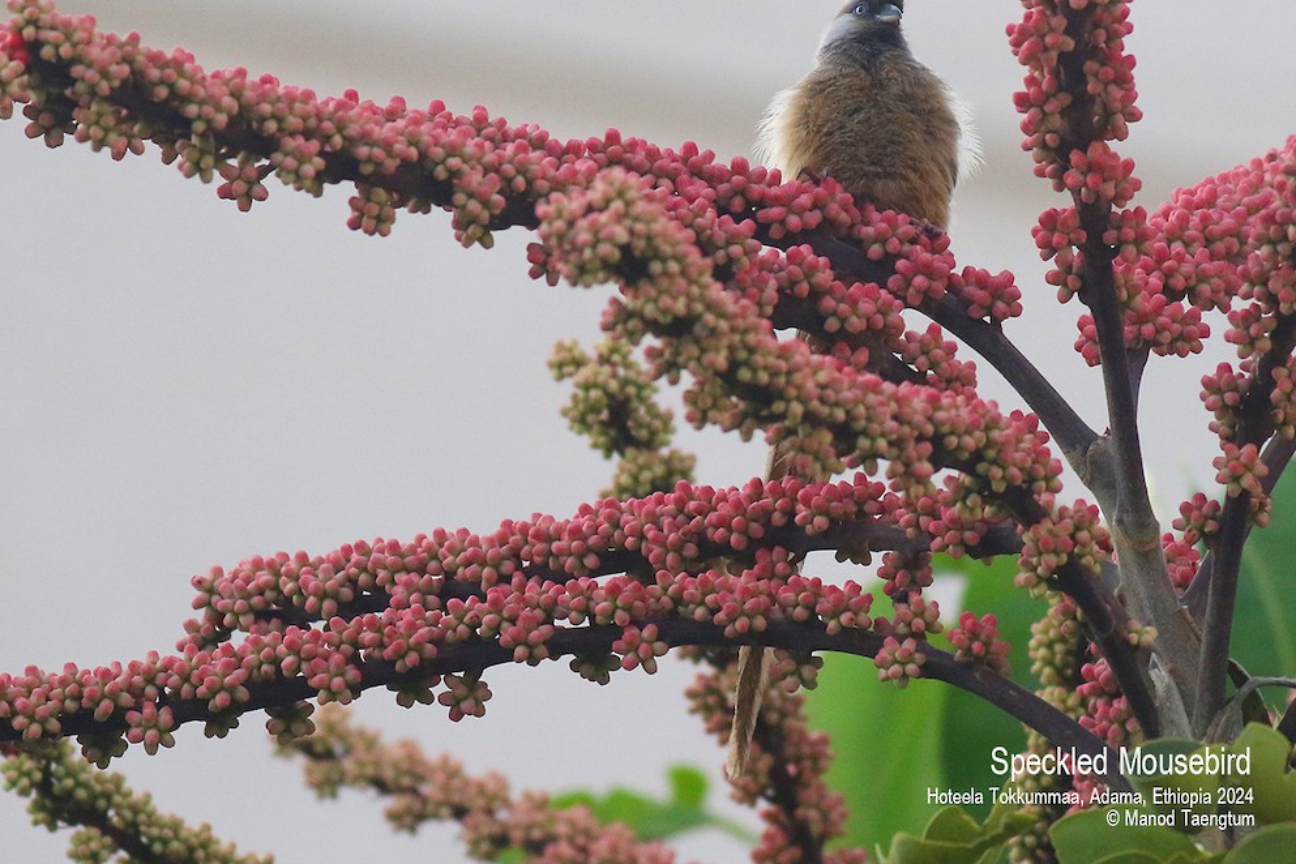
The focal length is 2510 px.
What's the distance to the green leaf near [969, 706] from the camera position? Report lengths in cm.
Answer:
111.4 cm.
